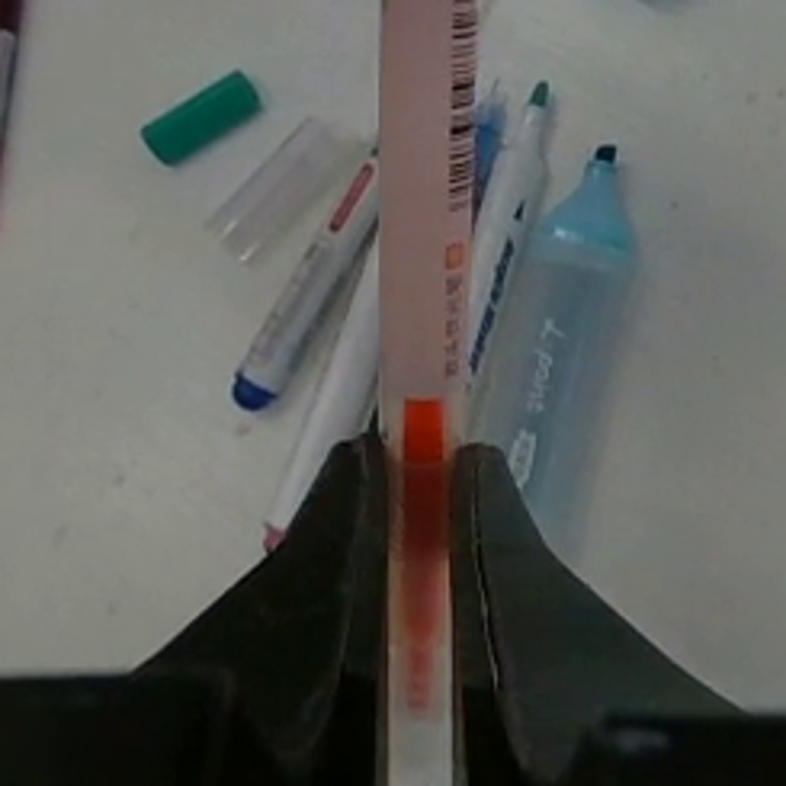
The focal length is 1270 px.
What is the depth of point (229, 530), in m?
0.310
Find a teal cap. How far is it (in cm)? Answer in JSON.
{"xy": [194, 126], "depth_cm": 32.8}
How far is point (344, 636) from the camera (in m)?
0.089
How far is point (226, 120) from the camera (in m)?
0.329
